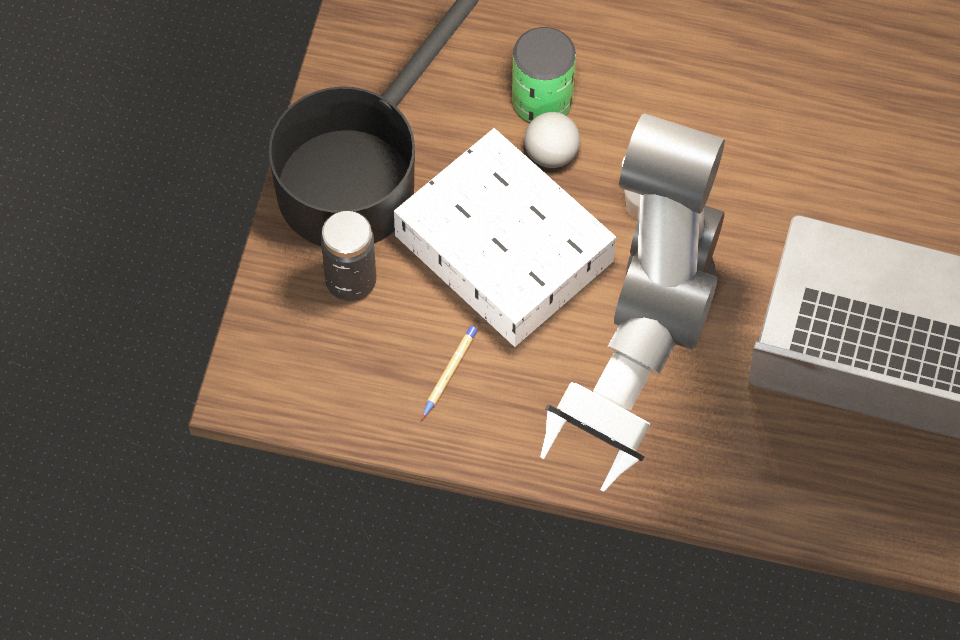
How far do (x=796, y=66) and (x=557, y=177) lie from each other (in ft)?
1.10

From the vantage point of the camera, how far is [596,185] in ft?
9.92

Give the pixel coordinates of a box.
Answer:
(504,236)

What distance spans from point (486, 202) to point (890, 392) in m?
0.53

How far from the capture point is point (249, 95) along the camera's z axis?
4.15 m

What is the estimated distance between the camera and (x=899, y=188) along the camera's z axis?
3024 millimetres

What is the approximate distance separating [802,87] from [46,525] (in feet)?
4.61

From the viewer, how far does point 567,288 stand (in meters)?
2.92

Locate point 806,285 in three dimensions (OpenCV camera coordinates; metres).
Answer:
(0.381, -0.040, 2.951)

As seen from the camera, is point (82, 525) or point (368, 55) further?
point (82, 525)

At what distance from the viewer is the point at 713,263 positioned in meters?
2.94

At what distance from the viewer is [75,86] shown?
415.6cm

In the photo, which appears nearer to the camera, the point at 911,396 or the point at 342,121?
the point at 911,396

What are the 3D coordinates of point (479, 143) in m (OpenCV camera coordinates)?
(-0.001, -0.208, 2.977)

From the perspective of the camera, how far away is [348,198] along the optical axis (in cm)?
300.9

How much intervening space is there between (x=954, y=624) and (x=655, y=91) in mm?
1100

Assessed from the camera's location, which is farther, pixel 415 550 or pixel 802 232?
pixel 415 550

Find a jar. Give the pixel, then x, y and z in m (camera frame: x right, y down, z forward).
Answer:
[348, 255], at (-0.148, -0.073, 2.850)

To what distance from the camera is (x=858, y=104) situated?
307.6cm
